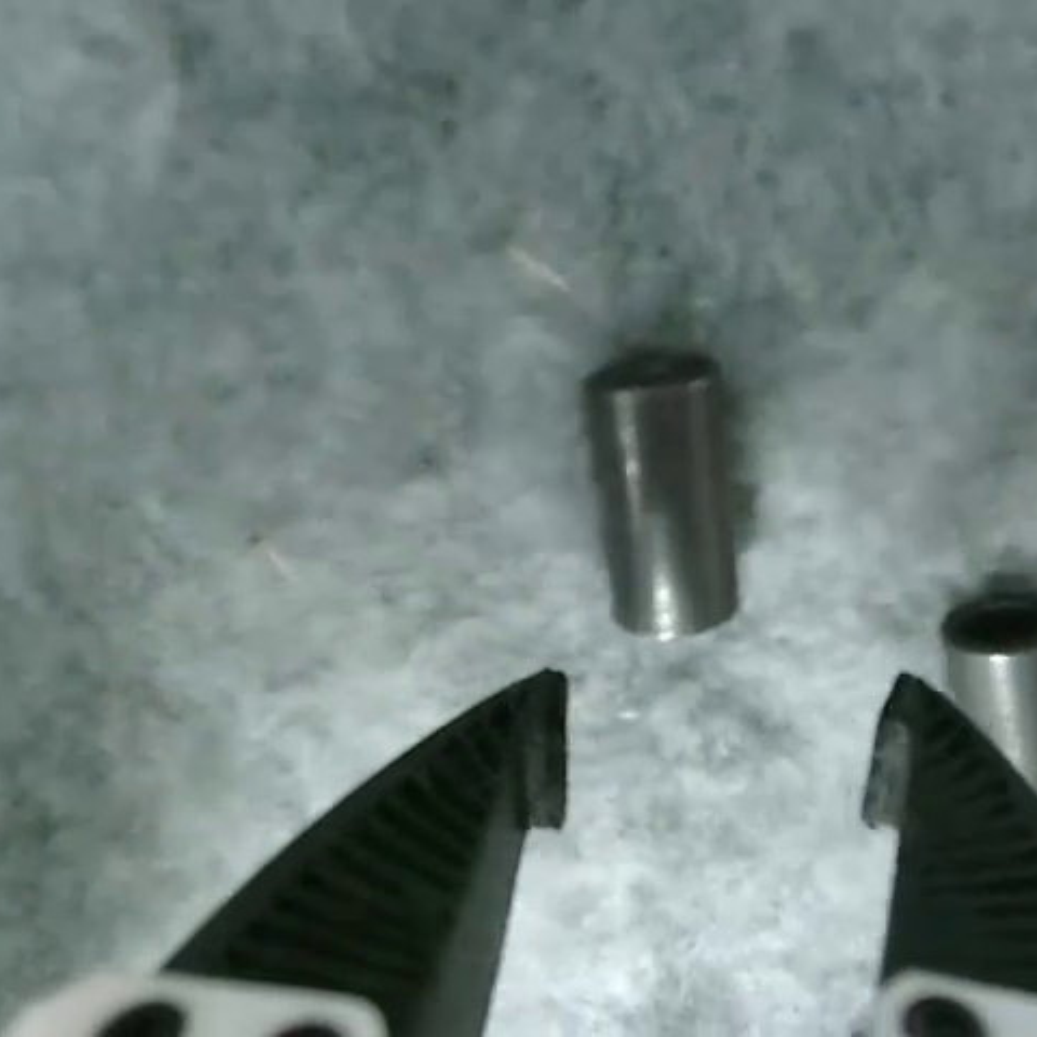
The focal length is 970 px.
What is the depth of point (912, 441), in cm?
13.7
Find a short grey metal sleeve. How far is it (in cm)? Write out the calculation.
Position in the image: (655, 405)
Endpoints: (650, 350), (676, 636)
Span in pixels = √((676 - 650)² + (636 - 350)²) = 287 px
Physical span ≈ 3.8 cm
Distance from the camera = focal length · physical span / span in pixels = 970 · 3.8 / 287 = 12.8 cm
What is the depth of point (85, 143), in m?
0.114
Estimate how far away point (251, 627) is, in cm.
13.7
